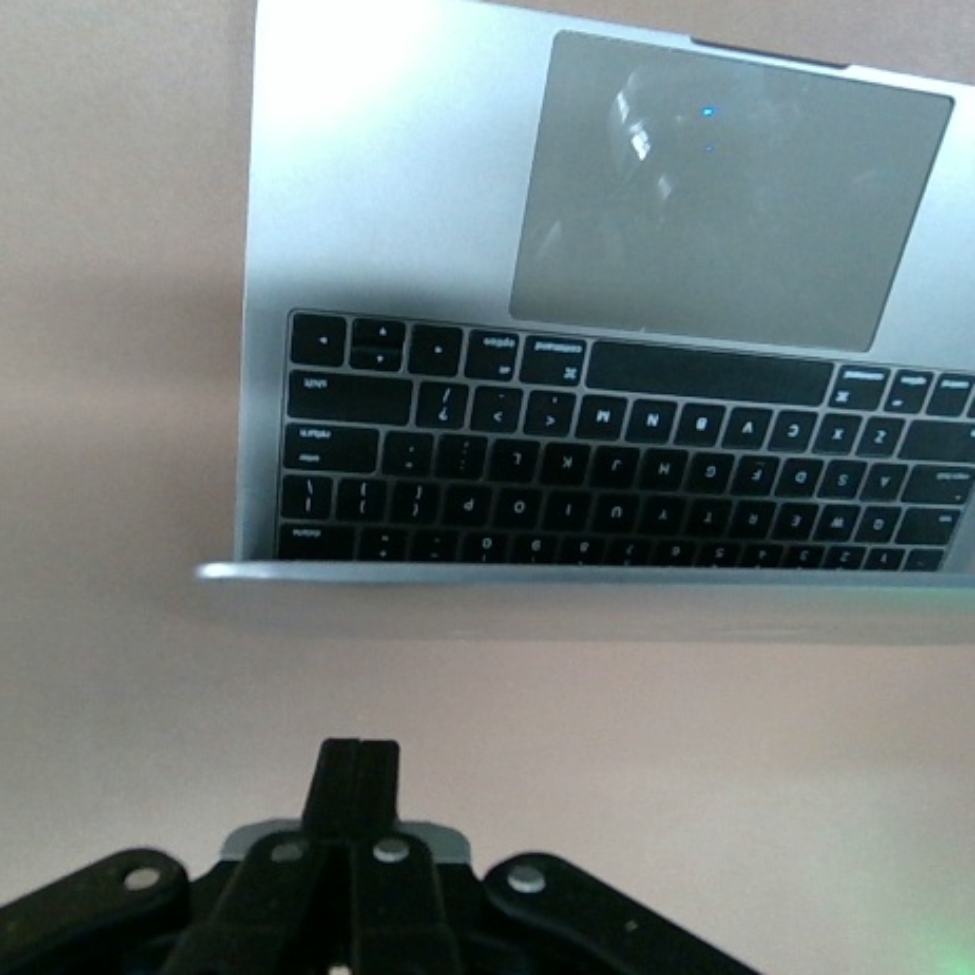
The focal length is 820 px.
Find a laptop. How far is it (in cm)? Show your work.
Position in the image: (606, 296)
Edge pixels: (650, 566), (672, 35)
Size in pixels = √((672 - 650)² + (566 - 35)²) = 531 px
Actual size ≈ 18.0 cm
Depth = focal length · actual size / size in pixels = 820 · 18.0 / 531 = 27.8 cm
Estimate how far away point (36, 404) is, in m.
0.26
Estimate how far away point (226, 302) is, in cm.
25.5
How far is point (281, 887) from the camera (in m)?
0.11
